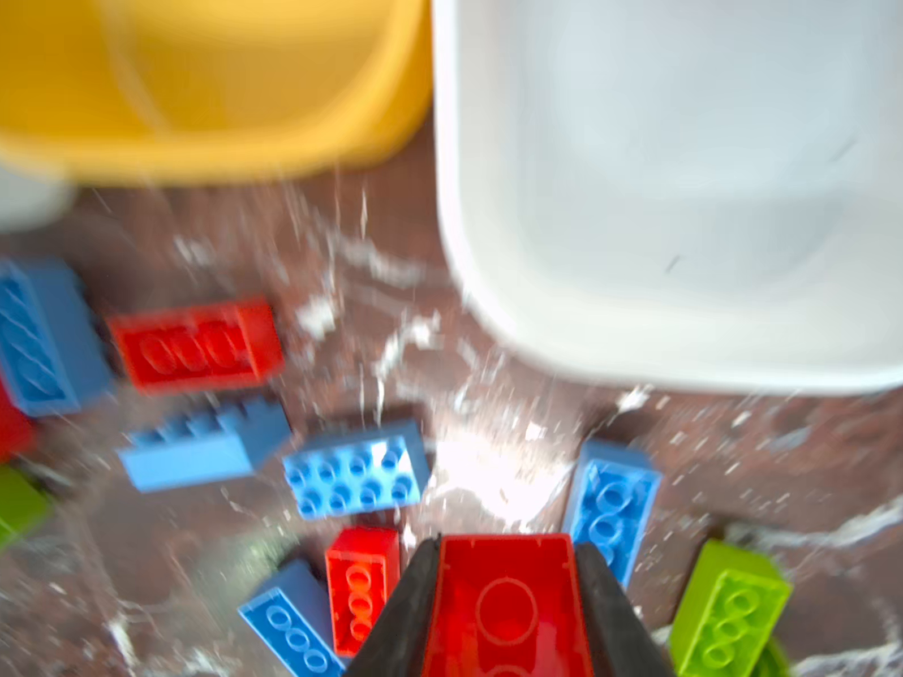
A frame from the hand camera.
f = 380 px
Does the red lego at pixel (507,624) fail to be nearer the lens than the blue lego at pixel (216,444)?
no

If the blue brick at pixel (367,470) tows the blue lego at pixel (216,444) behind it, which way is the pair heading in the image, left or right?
right

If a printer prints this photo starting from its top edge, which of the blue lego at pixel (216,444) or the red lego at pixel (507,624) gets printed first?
the blue lego

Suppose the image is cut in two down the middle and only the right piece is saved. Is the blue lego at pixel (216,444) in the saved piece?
no

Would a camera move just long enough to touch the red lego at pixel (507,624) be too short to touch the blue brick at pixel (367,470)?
yes

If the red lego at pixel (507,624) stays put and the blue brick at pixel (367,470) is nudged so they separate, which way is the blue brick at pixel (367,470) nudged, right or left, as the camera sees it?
left

